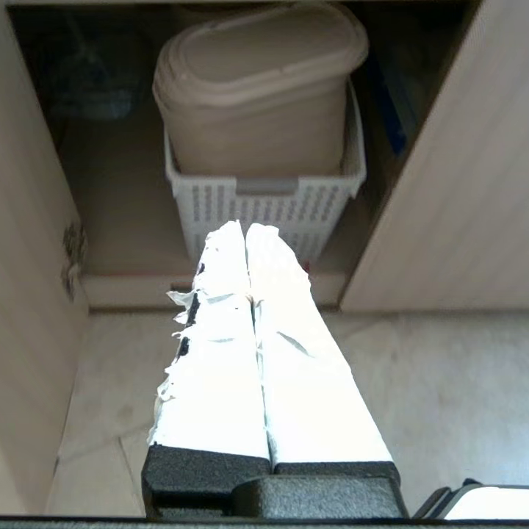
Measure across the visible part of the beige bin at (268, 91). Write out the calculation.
Actual size ≈ 22.4 cm
Edge pixels: (155, 99), (344, 86)
Size in the image = sqrt((344 - 155)^2 + (99 - 86)^2) = 189 px
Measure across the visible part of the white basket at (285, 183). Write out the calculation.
Actual size ≈ 25.5 cm
Edge pixels: (178, 211), (365, 163)
Size in the image = sqrt((365 - 178)^2 + (211 - 163)^2) = 193 px
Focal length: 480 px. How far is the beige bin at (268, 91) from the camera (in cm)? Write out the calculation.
Distance from the camera = focal length * actual size / size in the image = 480 * 22.4 / 189 = 56.9 cm
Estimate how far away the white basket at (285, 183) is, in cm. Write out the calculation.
Distance from the camera = focal length * actual size / size in the image = 480 * 25.5 / 193 = 63.4 cm
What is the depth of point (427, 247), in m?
0.614
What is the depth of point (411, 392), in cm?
73.7
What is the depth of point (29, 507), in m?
0.555
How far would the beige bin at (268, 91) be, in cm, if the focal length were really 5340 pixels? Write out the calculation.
Distance from the camera = focal length * actual size / size in the image = 5340 * 22.4 / 189 = 632.9 cm
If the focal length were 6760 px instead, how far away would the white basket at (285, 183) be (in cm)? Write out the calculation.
Distance from the camera = focal length * actual size / size in the image = 6760 * 25.5 / 193 = 893.2 cm
